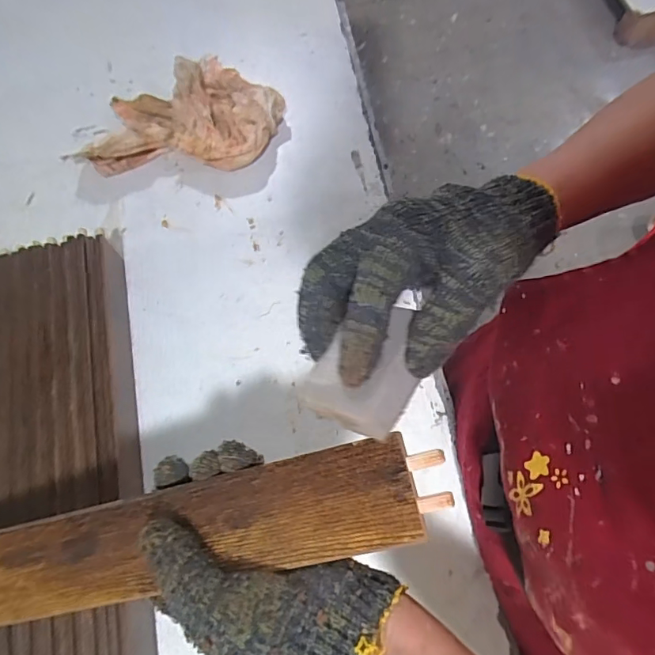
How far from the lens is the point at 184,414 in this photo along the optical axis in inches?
17.89

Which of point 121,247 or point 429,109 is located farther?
point 429,109

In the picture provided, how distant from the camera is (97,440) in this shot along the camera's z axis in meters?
0.396

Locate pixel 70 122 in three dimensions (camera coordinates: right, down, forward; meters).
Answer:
(-0.310, -0.247, 0.584)

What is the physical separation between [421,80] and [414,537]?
173.4 centimetres

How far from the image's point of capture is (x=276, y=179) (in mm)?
534

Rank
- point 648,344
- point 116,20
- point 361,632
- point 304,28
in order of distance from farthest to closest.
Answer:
point 116,20 → point 304,28 → point 361,632 → point 648,344

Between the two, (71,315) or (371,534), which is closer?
(371,534)

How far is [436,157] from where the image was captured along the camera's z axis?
5.212 ft

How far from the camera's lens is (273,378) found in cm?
46.0

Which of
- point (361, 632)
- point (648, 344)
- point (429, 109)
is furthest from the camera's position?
point (429, 109)

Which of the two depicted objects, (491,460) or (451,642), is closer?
(451,642)

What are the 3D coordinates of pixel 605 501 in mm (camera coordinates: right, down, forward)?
(123, 77, 214)

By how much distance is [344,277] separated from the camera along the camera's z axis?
26.6 cm

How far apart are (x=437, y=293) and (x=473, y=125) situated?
157.6 cm

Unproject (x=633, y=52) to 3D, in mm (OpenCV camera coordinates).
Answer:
(1088, -978, 1725)

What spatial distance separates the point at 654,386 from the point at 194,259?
0.422m

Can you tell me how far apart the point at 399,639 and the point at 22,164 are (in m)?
0.612

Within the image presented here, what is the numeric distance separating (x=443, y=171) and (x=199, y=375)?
1.366 meters

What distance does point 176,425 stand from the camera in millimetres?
451

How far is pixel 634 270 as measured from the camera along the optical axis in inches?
8.32

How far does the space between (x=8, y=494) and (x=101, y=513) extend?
0.495 feet

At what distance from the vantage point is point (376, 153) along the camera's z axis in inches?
21.51
